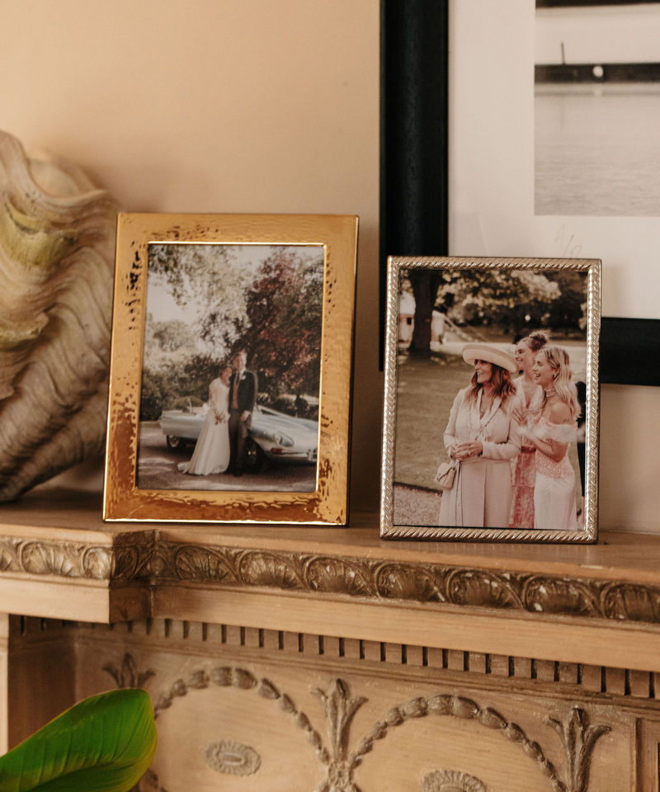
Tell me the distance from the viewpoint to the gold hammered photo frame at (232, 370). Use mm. approximately 797 mm
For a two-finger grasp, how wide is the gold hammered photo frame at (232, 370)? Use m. approximately 0.170 m
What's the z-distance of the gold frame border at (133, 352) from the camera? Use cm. approximately 80.2 cm
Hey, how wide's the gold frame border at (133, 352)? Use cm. approximately 16.8 cm
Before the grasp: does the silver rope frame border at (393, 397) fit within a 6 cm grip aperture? no
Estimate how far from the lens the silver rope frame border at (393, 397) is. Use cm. approximately 76.5 cm
